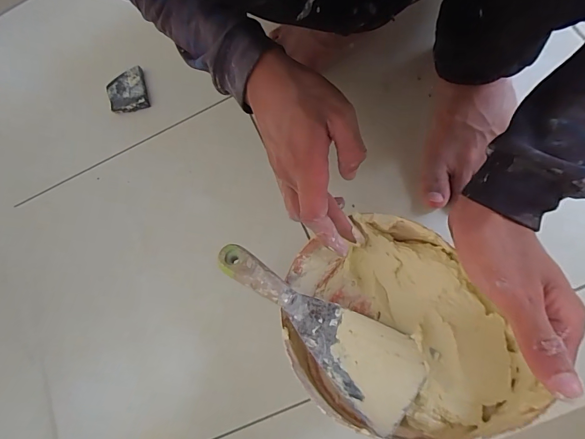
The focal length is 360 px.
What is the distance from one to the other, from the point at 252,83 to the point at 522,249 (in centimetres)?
22.3

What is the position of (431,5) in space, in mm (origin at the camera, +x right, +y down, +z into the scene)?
(168, -263, 446)

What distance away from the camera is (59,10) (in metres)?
0.685

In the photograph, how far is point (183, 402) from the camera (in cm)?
42.7

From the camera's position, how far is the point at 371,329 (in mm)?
299

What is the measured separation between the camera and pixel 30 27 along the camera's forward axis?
2.136 feet

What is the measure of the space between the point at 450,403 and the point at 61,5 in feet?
3.041

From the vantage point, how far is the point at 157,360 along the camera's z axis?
441 mm

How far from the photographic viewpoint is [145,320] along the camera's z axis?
1.493ft

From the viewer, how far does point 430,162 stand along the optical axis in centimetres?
43.4

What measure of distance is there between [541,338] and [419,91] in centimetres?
35.0

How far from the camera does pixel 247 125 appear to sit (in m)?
0.504

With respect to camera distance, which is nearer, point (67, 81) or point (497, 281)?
point (497, 281)

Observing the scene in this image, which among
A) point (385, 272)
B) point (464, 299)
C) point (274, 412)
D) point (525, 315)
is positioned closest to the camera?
point (525, 315)

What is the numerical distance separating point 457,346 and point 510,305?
0.064 meters

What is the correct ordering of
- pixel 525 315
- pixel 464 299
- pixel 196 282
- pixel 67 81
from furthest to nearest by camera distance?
1. pixel 67 81
2. pixel 196 282
3. pixel 464 299
4. pixel 525 315

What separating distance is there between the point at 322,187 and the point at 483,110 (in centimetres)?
24.0

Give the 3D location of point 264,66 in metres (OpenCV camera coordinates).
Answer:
(-0.023, -0.122, 0.279)

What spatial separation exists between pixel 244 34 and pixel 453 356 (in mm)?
291

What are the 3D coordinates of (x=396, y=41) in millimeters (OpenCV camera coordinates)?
(133, -231, 470)

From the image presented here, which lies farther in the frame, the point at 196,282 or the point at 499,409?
the point at 196,282

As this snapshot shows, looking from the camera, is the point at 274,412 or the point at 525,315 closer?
the point at 525,315

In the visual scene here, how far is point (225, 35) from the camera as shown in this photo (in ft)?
0.926
